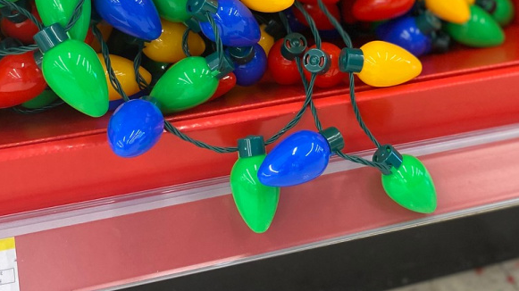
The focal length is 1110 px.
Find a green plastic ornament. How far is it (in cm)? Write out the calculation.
Location: (72, 70)
Edges: (44, 28), (104, 114)
Size in pixels = √((104 - 44)² + (114 - 28)²) = 105 px
Actual size ≈ 5.4 cm
Depth = focal length × actual size / size in pixels = 1110 × 5.4 / 105 = 57.1 cm
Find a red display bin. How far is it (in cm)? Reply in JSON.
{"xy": [422, 109], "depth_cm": 66.0}
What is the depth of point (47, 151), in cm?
59.3
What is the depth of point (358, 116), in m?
0.630
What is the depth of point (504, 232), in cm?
76.6
